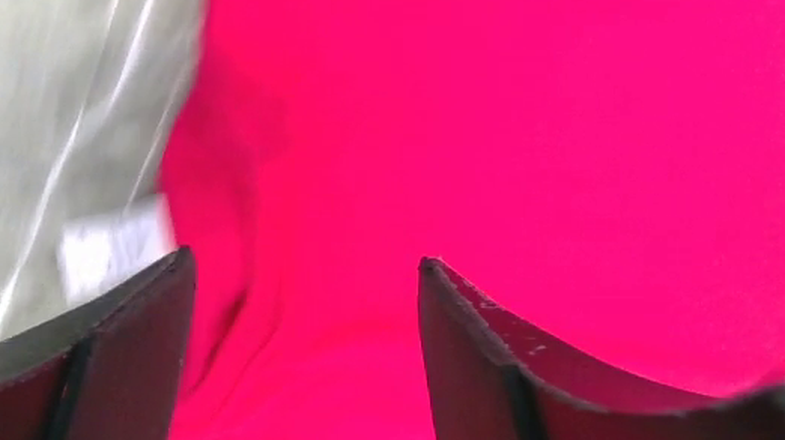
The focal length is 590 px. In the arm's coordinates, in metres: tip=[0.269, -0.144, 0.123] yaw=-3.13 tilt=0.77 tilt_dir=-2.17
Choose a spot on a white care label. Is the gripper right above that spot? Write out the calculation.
White care label: pixel (109, 247)
Where the gripper would land: (185, 176)
Error right in the picture ~ -0.032 m
Error up in the picture ~ -0.027 m
Picture right, in the arm's axes = (cos(yaw), sin(yaw)) = (cos(-3.13), sin(-3.13)) = (-1.000, -0.012)
Picture up, in the arm's axes = (-sin(yaw), cos(yaw)) = (0.012, -1.000)
Move = error right * picture right + error up * picture up = -0.032 * (-1.000, -0.012) + (-0.027) * (0.012, -1.000) = (0.032, 0.027) m
Target = tip + move = (0.269, -0.144) + (0.032, 0.027) = (0.301, -0.117) m
Distance to move = sqrt(0.032**2 + 0.027**2) = 0.042 m
Lined up (within 0.02 m)? 0.042 >= 0.02, so no
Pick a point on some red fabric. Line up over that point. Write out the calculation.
Red fabric: pixel (513, 57)
Where the gripper would land: (185, 176)
Error right in the picture ~ 0.174 m
Error up in the picture ~ 0.046 m
Picture right, in the arm's axes = (cos(yaw), sin(yaw)) = (cos(-3.13), sin(-3.13)) = (-1.000, -0.012)
Picture up, in the arm's axes = (-sin(yaw), cos(yaw)) = (0.012, -1.000)
Move = error right * picture right + error up * picture up = 0.174 * (-1.000, -0.012) + 0.046 * (0.012, -1.000) = (-0.173, -0.048) m
Target = tip + move = (0.269, -0.144) + (-0.173, -0.048) = (0.096, -0.192) m
Distance to move = sqrt((-0.173)**2 + (-0.048)**2) = 0.180 m
Already lined up (within 0.02 m)? 0.180 >= 0.02, so no
